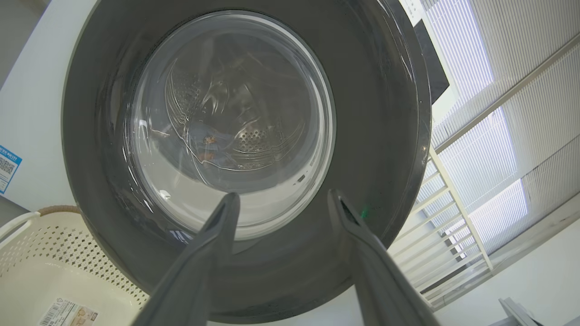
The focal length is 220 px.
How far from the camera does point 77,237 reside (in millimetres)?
407

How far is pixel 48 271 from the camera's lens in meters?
0.39

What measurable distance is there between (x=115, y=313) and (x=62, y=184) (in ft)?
0.91

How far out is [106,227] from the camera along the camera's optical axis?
31.1 centimetres

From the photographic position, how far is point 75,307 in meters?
0.38

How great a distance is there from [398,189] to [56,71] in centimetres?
50.3

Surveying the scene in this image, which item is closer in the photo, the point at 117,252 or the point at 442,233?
the point at 117,252

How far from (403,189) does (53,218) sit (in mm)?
550

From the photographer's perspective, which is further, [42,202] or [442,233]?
[442,233]

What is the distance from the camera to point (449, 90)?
44.6cm

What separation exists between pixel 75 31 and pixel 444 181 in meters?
1.76

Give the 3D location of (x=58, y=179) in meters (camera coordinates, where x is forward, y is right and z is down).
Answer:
(0.392, -0.428, 0.039)

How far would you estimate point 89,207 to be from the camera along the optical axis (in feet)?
1.01

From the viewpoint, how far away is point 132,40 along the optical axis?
304 millimetres

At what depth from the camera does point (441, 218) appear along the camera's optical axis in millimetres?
1537

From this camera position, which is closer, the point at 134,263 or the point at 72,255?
the point at 134,263

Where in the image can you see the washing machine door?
[226,113]

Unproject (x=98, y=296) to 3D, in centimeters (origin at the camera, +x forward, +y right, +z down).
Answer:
(42.5, -38.3, 27.7)
